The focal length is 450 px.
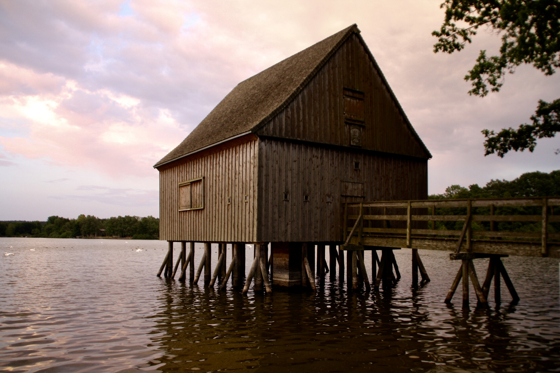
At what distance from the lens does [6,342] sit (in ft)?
32.9

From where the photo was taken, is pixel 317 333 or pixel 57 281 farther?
pixel 57 281

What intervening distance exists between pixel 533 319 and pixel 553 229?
47.4 metres

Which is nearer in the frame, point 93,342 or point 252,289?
point 93,342

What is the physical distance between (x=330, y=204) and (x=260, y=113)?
4403mm

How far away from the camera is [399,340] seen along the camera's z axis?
9.88 metres

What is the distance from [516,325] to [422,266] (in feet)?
33.8

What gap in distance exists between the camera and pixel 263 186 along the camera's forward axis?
1605 centimetres

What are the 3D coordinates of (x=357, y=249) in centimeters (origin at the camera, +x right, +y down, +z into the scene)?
(282, 229, 1656)

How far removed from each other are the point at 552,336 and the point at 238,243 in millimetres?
12069

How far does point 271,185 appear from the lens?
53.3 feet

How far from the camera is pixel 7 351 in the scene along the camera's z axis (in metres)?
9.20

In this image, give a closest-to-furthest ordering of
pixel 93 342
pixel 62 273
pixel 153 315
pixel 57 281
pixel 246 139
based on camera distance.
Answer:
pixel 93 342 → pixel 153 315 → pixel 246 139 → pixel 57 281 → pixel 62 273

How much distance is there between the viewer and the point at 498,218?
1201cm

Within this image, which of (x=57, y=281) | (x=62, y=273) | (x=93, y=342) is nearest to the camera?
(x=93, y=342)

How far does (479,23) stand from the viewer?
19.3 metres

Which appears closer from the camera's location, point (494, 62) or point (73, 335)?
point (73, 335)

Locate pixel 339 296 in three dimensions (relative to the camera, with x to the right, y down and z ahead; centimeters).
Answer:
(219, 405, 1669)

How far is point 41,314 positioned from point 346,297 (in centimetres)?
993

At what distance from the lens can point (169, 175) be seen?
23.6 meters

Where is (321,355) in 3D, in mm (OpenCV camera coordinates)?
(795, 3249, 8727)

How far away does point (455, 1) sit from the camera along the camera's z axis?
19.4 m

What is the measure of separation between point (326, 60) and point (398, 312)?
386 inches
